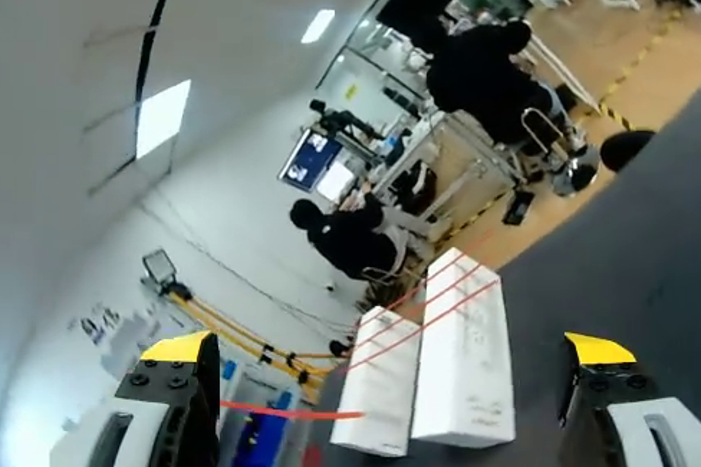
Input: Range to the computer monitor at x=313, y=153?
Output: 2559 mm
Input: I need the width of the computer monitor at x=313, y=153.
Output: 337 mm
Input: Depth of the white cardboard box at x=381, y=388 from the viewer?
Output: 451 mm
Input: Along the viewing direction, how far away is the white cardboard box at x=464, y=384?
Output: 285 mm
